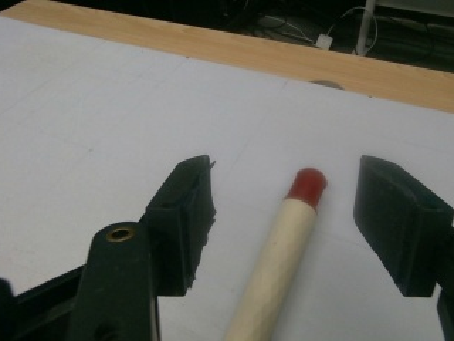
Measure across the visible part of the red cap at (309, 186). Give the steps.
Real size ≈ 1.8 cm
Edges: (295, 180), (321, 192)
Size in the image = √((321 - 295)² + (192 - 180)²) = 29 px
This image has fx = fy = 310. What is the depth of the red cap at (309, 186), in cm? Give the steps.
Distance = focal length · real size / size in the image = 310 · 1.8 / 29 = 19.2 cm
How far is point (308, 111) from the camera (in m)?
0.276
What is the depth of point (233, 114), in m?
0.278
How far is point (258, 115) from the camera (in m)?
0.276
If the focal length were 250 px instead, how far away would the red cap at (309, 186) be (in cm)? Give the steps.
Distance = focal length · real size / size in the image = 250 · 1.8 / 29 = 15.5 cm
